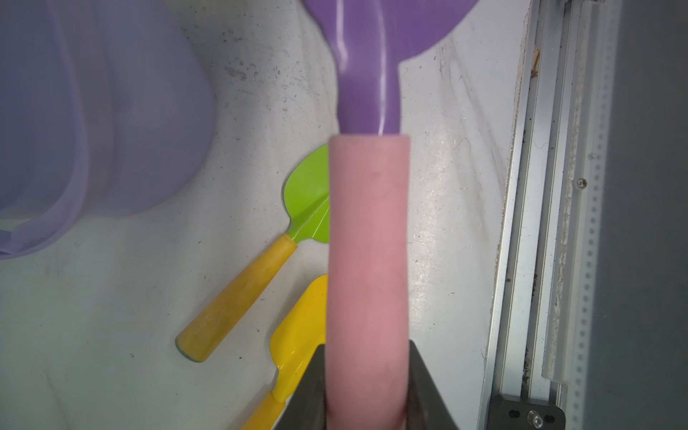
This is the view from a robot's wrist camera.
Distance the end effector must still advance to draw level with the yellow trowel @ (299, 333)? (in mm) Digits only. 75
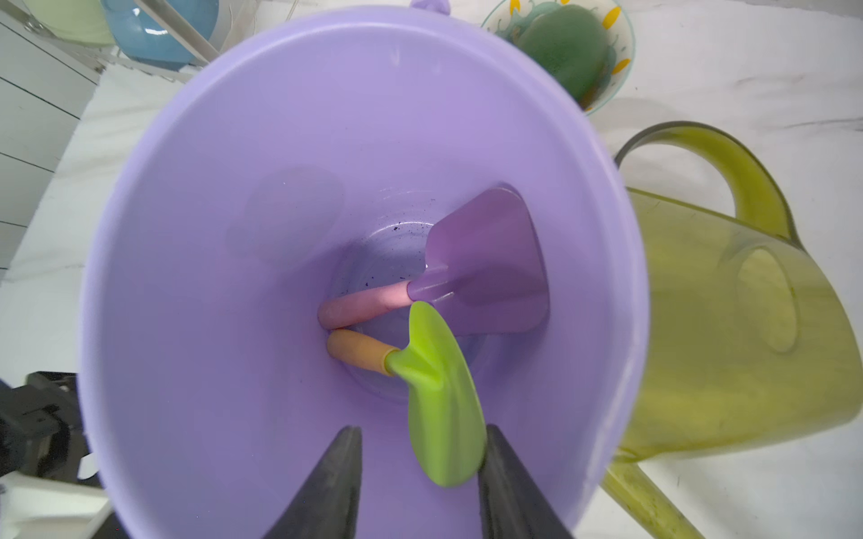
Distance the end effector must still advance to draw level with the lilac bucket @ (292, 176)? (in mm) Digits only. 127
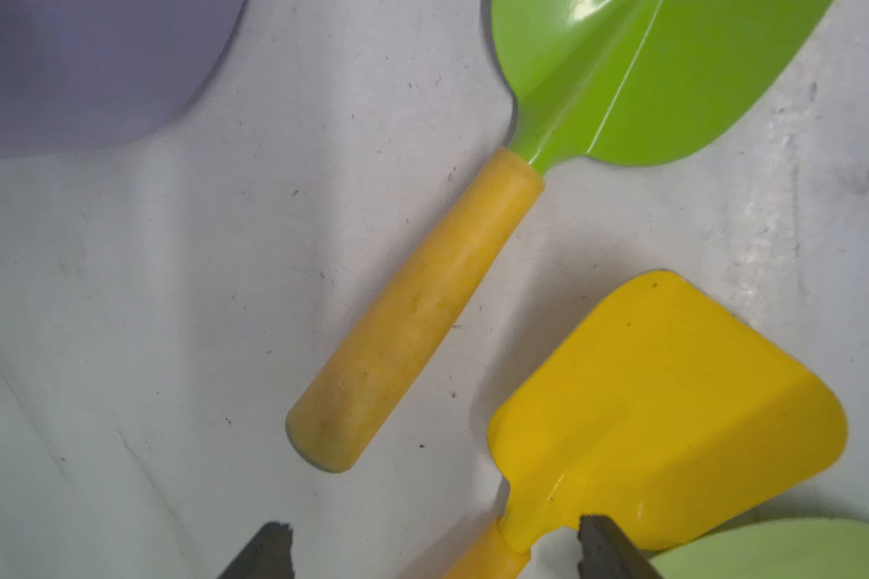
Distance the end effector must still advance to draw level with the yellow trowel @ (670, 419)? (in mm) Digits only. 37
